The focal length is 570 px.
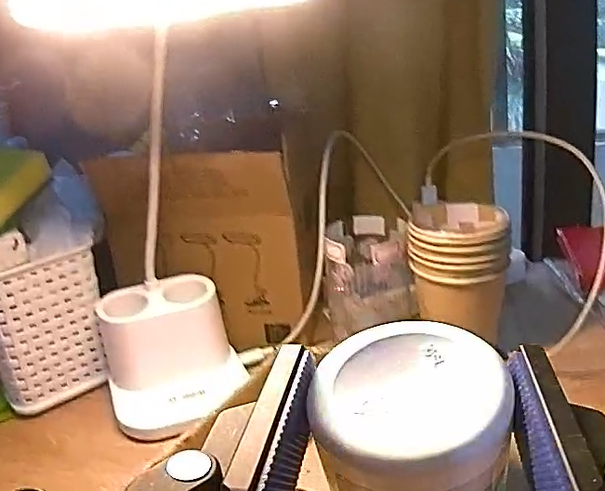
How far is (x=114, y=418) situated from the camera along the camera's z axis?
1.300ft

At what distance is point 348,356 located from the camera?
122 mm

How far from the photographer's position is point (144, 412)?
0.383 m

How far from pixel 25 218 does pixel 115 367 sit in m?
0.124

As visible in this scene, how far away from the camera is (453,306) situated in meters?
0.384

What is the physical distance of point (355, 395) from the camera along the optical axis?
111 mm

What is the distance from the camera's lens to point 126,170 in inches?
15.99

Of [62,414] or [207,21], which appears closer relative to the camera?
[62,414]

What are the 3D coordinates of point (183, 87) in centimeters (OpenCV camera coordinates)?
(-10.8, -13.6, 48.5)

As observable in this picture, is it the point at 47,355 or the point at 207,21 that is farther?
the point at 207,21

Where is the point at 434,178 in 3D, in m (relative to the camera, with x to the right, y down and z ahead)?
(0.125, -0.063, 0.532)

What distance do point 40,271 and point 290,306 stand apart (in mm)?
193

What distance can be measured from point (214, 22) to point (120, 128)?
0.131 metres

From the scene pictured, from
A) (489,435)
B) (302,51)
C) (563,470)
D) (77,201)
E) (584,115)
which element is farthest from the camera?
(584,115)

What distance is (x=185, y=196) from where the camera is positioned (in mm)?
417

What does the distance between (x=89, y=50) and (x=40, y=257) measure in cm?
22.3

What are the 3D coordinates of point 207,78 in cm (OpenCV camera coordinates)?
(-8.6, -14.4, 48.4)

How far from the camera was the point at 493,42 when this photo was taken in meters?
0.461

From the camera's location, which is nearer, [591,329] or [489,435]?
[489,435]

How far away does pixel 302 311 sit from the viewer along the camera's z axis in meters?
0.449

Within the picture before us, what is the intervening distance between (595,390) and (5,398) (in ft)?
1.460

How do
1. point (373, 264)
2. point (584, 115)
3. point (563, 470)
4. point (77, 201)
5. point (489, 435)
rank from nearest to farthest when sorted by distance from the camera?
point (563, 470) → point (489, 435) → point (373, 264) → point (77, 201) → point (584, 115)
